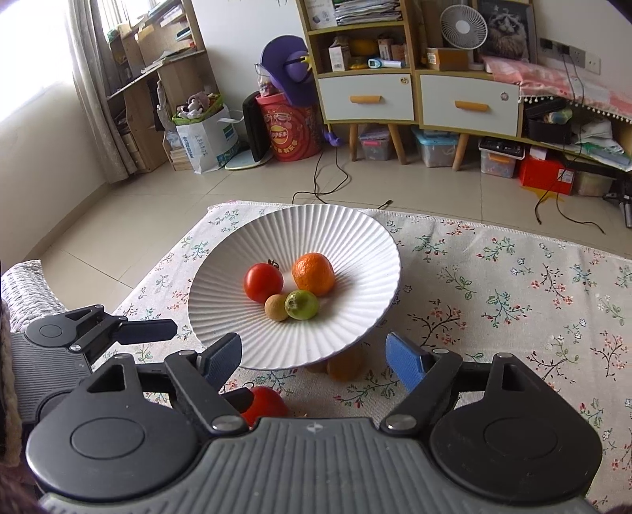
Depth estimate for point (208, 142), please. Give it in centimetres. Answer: 136.9 cm.
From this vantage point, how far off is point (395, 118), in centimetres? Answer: 95.5 cm.
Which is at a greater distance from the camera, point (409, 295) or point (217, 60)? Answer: Point (217, 60).
